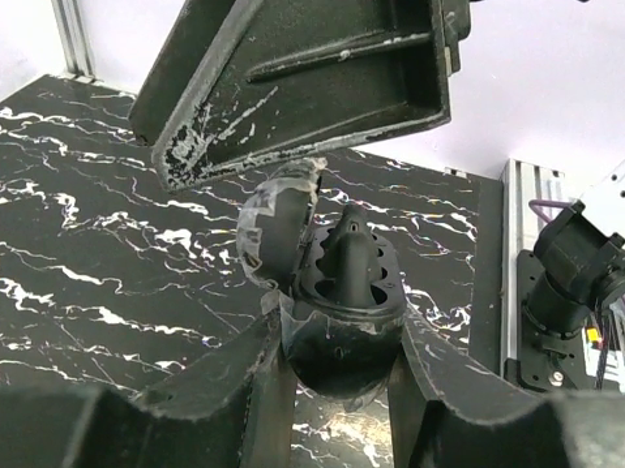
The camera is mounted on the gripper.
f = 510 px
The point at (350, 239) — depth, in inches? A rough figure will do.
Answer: It's about 4 inches away.
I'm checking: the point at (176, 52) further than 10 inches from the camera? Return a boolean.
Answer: False
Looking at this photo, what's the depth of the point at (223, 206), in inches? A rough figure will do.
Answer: Around 25 inches.
